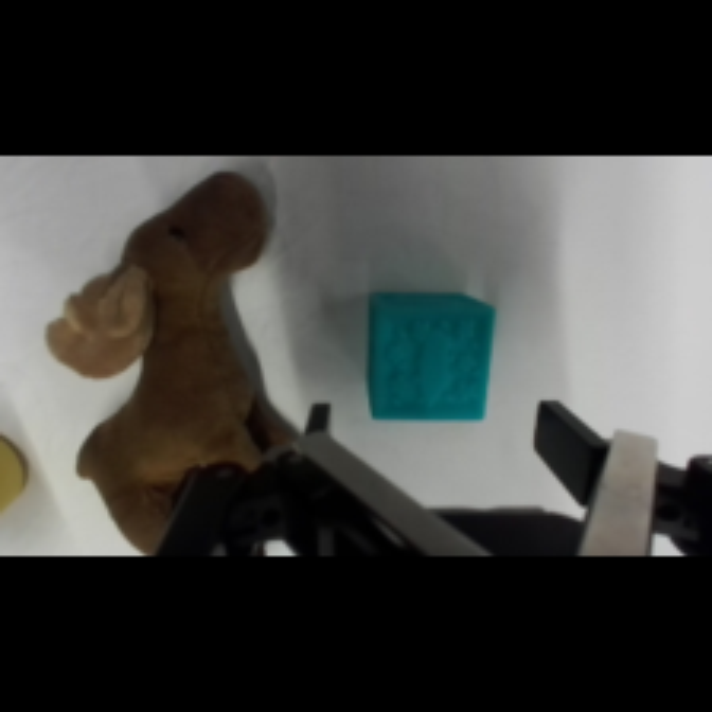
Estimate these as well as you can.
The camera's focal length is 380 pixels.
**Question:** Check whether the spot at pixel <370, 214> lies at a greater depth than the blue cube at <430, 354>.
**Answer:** yes

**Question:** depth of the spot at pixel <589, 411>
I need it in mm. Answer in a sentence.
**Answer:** From where the picture was taken, the spot at pixel <589, 411> is about 231 mm away.

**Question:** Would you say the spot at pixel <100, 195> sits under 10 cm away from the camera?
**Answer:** no

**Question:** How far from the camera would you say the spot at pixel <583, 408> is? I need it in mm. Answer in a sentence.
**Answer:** The range from the camera to the spot at pixel <583, 408> is 231 mm.

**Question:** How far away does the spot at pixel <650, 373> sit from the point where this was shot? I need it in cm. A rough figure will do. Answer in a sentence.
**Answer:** Looking through the camera, the spot at pixel <650, 373> is about 23 cm away.

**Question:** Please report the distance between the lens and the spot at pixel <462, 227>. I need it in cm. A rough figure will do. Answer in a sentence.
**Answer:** Relative to the camera, the spot at pixel <462, 227> sits at a depth of 21 cm.

